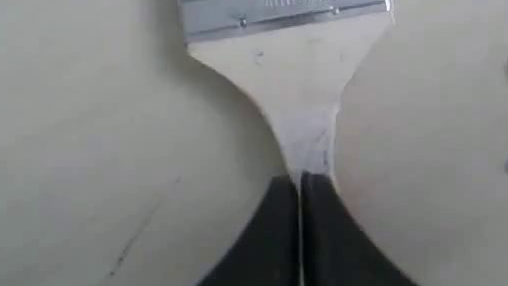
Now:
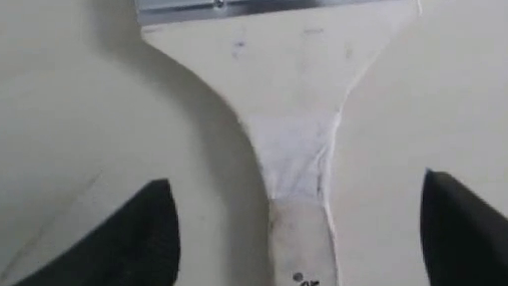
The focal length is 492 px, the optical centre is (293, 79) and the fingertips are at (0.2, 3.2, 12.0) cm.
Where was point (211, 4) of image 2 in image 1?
[238, 25]
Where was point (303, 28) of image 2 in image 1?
[306, 39]
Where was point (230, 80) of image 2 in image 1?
[254, 81]
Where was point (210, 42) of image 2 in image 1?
[238, 53]
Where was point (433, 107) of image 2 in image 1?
[417, 98]
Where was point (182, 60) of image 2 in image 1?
[218, 68]
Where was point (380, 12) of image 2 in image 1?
[363, 23]
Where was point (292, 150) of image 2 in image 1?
[303, 133]
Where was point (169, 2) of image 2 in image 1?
[207, 25]
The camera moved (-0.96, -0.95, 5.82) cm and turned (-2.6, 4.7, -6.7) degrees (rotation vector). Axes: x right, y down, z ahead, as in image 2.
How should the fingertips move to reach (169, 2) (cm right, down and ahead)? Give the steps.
In image 1: (207, 25)
Lens distortion: too large to triangulate
Estimated depth ≈ 16.2 cm
Right of the camera = (x − centre x) × depth / focal length = (169 − 293) × 16.2 / 492 = -4.1 cm
Down from the camera = (y − centre y) × depth / focal length = (2 − 79) × 16.2 / 492 = -2.5 cm
From the fingertips = (right, down, depth) − fingertips = (-4.1, -2.5, 16.2) − (0.2, 3.2, 12.0) = (-4.3, -5.7, 4.2) cm
Would the fingertips close on that exact spot? no
